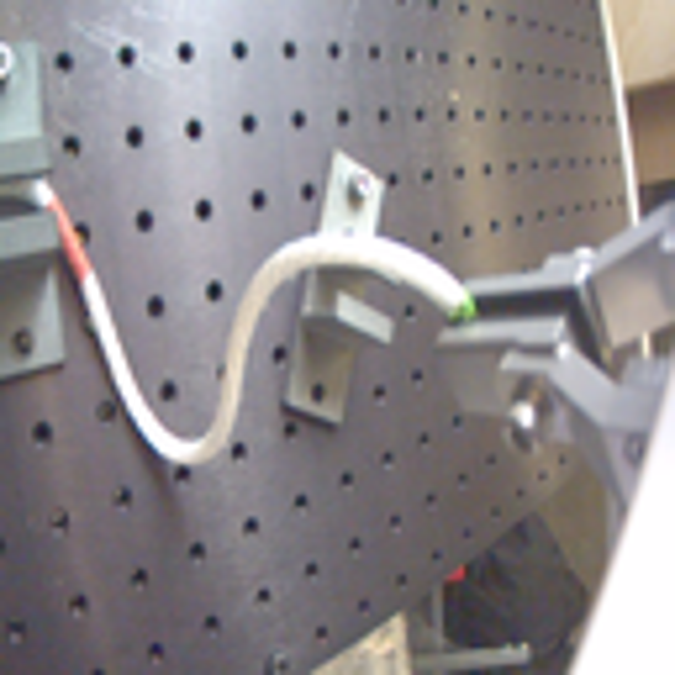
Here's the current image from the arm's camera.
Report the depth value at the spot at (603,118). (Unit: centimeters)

39.6 cm

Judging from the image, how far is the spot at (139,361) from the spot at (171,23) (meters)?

0.102 m

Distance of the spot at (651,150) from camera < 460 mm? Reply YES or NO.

NO

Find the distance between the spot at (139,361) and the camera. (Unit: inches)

7.7 in

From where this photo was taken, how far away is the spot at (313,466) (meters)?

0.241 m

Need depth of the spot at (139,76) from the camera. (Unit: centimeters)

19.5 cm

